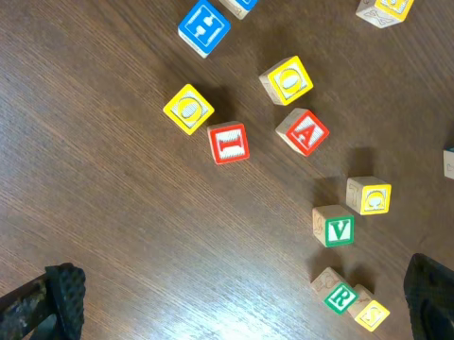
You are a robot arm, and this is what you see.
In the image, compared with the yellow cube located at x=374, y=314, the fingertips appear higher.
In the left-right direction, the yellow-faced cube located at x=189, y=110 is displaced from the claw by 3.6 cm left.
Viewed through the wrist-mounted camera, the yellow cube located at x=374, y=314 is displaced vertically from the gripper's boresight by 21.4 cm down.
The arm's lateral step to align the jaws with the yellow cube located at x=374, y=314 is 15.1 cm right.
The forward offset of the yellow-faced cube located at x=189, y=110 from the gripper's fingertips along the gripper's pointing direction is 17.4 cm.
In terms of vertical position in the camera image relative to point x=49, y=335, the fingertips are further up.
